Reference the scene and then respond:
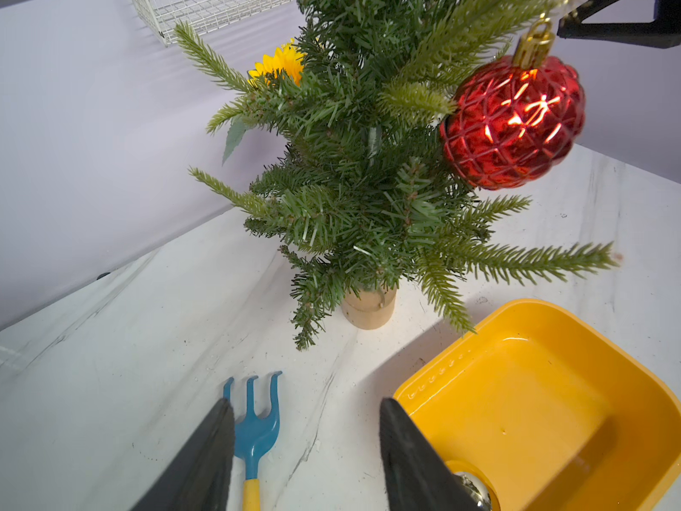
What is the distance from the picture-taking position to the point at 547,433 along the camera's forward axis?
330 millimetres

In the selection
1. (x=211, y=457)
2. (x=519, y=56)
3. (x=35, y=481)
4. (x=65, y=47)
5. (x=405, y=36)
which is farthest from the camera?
(x=65, y=47)

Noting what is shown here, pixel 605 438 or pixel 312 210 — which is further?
pixel 605 438

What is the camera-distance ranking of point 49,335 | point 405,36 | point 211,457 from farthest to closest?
point 49,335, point 405,36, point 211,457

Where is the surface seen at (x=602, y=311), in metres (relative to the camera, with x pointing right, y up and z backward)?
(0.338, -0.068, -0.412)

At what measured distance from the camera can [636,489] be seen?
26.6cm

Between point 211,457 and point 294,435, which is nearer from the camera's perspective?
point 211,457

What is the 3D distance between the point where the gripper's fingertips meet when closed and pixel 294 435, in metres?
0.286

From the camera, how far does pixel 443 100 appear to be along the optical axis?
12.5cm

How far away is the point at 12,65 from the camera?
1.021 feet

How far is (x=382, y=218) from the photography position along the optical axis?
0.672ft

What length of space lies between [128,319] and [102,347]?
5.0cm

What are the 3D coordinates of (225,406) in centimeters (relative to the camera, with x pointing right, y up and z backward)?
(-3.4, -4.1, -8.1)

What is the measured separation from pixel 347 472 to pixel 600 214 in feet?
1.763

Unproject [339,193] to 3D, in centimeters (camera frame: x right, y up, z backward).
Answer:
(-0.2, 4.5, -22.1)

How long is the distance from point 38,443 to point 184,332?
0.212m

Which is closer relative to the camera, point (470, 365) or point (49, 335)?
point (470, 365)

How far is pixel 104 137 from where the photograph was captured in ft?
1.344

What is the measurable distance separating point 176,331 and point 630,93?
88.4cm

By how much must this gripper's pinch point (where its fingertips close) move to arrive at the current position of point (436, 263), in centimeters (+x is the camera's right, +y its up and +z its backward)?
(7.6, 4.4, -11.2)

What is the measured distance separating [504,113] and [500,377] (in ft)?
1.085

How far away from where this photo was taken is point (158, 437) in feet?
1.106

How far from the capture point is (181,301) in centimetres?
45.2

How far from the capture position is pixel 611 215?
1.674ft

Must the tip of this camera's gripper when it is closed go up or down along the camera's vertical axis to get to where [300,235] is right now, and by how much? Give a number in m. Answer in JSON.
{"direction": "up", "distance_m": 0.061}

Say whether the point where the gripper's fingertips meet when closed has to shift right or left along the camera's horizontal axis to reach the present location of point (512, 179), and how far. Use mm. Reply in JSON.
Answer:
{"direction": "right", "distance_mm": 87}

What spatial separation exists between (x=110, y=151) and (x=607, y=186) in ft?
2.767
